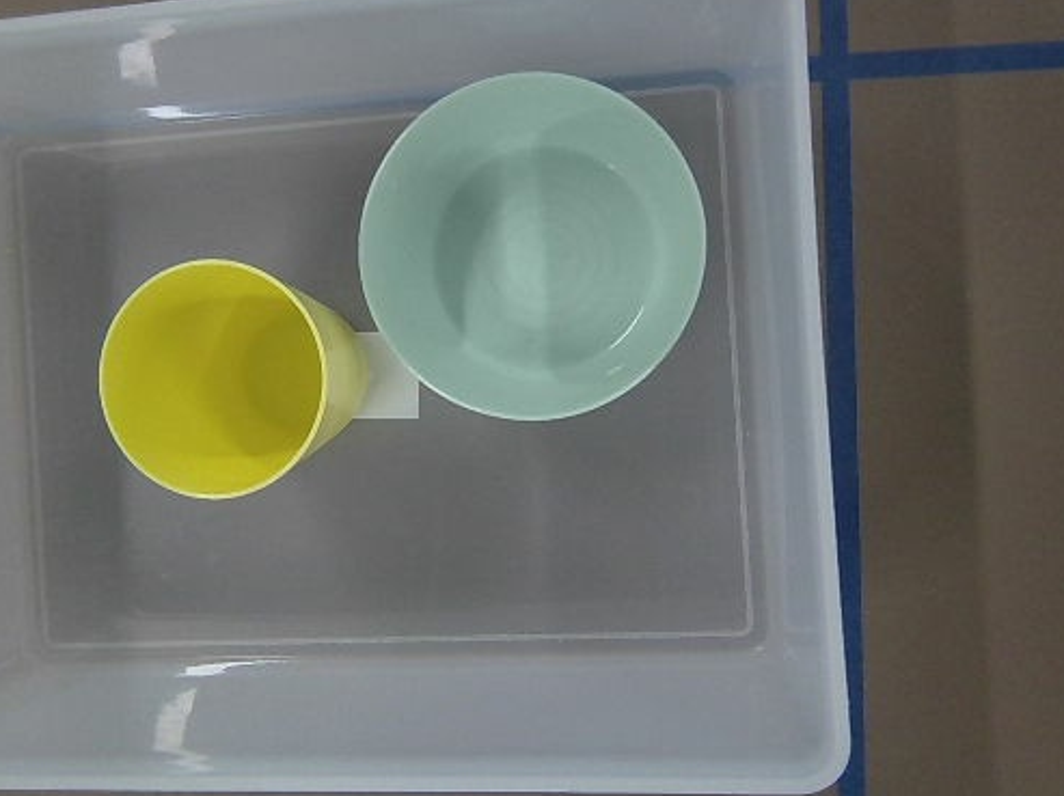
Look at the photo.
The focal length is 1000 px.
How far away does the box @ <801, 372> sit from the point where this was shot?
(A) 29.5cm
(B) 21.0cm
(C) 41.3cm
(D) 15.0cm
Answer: (A)
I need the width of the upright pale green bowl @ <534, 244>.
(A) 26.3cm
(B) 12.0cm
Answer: (B)
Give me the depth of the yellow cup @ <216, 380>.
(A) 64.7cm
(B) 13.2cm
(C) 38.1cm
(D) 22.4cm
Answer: (C)
